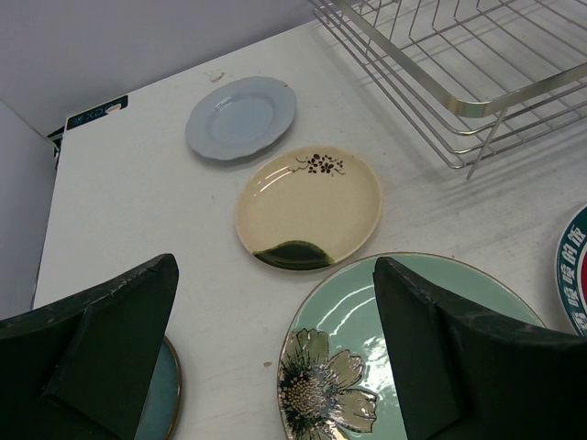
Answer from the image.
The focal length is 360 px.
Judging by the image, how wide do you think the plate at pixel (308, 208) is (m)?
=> 0.150 meters.
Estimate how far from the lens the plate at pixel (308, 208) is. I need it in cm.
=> 37.5 centimeters.
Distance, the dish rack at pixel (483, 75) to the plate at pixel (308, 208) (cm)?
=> 26.7 centimeters.
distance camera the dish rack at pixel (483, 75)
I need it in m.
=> 0.421 meters.
